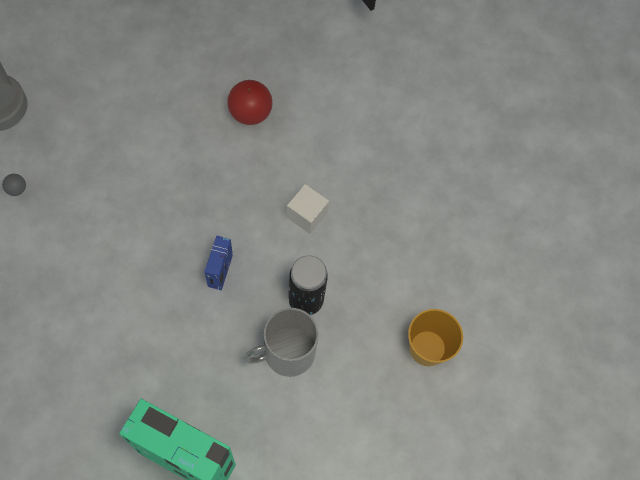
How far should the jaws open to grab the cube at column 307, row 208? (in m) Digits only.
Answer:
0.06
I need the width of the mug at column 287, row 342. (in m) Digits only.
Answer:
0.10
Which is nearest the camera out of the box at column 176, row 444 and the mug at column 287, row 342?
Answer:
box
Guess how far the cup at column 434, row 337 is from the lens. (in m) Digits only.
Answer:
1.47
